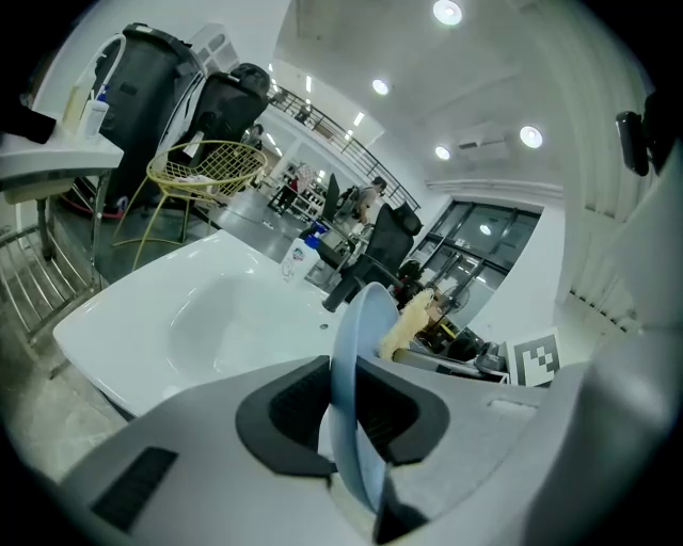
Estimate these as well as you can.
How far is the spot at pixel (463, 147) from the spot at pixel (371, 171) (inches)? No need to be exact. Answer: approximately 112 in
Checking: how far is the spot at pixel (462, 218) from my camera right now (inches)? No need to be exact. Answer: approximately 162 in
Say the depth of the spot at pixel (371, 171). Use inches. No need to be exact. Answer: approximately 188 in
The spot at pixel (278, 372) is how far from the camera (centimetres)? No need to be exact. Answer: approximately 8 cm
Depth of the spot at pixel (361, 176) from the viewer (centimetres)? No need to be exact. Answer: approximately 473 cm
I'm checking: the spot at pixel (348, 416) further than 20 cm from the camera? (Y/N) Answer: N
